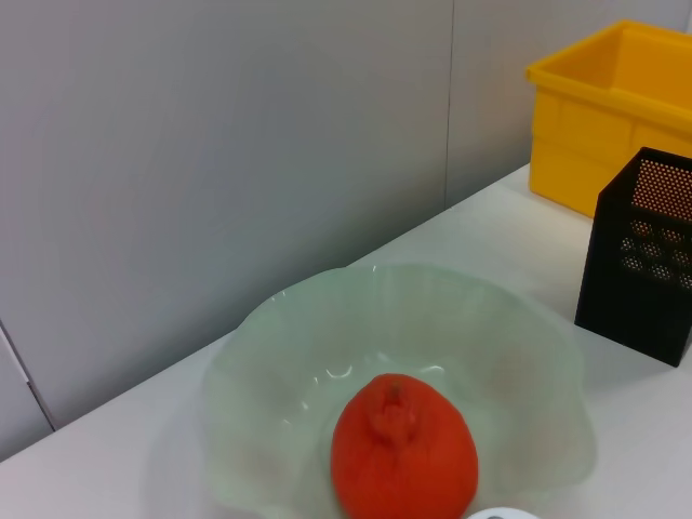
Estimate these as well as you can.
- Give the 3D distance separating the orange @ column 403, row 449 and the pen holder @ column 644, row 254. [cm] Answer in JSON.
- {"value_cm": 19.4}
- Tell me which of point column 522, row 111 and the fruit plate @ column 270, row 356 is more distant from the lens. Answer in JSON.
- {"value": "point column 522, row 111"}
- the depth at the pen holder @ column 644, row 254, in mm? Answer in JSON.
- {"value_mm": 398}
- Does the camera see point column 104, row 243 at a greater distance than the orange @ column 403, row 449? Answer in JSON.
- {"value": true}
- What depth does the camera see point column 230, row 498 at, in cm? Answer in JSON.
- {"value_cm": 33.7}
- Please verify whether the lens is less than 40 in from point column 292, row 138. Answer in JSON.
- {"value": true}
